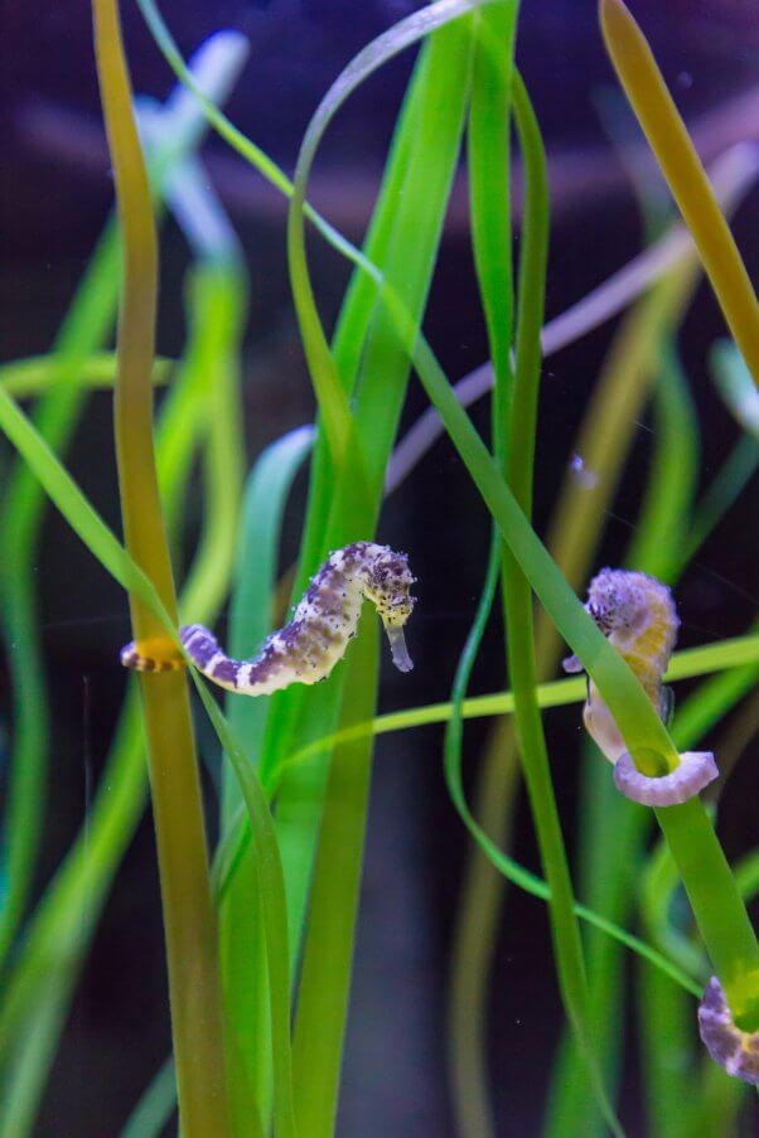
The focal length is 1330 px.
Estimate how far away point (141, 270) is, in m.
0.272
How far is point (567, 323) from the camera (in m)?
0.340
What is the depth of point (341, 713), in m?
0.305
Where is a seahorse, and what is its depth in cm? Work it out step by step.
Location: (305, 628)
Opposite edges: (126, 666), (414, 580)
Apparent span = √((414 - 126)² + (666 - 580)²) = 301 px
Real span ≈ 6.5 cm
Distance = focal length × real span / apparent span = 1330 × 6.5 / 301 = 28.7 cm
